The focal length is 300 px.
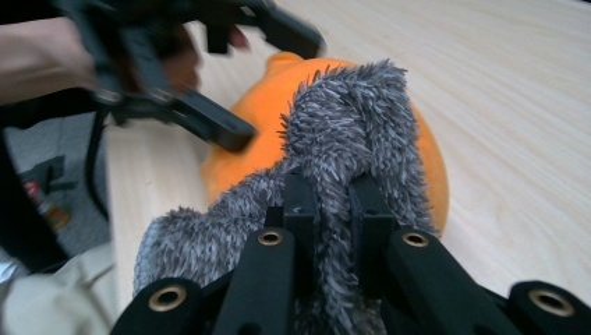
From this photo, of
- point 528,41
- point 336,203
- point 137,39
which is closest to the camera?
point 336,203

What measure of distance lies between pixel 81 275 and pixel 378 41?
421 millimetres

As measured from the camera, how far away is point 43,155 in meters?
1.349

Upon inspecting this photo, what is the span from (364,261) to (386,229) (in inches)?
0.41

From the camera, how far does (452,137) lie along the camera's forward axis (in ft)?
0.837

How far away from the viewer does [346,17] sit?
16.94 inches

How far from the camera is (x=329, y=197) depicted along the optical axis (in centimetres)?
8.7

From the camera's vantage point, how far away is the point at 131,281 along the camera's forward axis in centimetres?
19.6

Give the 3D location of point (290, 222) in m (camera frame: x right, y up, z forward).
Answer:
(-0.001, -0.014, 0.075)

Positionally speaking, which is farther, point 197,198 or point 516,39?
point 516,39

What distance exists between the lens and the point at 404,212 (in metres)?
0.096

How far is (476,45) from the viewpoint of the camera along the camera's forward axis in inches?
13.72

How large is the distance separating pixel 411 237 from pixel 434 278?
15mm

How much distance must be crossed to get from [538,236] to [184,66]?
255 mm

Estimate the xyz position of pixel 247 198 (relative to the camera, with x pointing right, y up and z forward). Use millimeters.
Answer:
(-15, -10, 98)

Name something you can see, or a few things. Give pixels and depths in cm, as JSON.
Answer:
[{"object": "grey cloth", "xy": [349, 126], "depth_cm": 9.8}]

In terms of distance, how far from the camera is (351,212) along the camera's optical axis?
0.083 metres

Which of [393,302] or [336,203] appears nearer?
[393,302]
